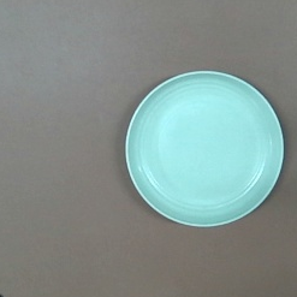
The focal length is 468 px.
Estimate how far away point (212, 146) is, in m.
0.611
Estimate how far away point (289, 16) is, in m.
0.590
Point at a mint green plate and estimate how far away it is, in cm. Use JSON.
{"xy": [203, 150], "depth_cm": 61.2}
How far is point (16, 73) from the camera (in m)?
0.605
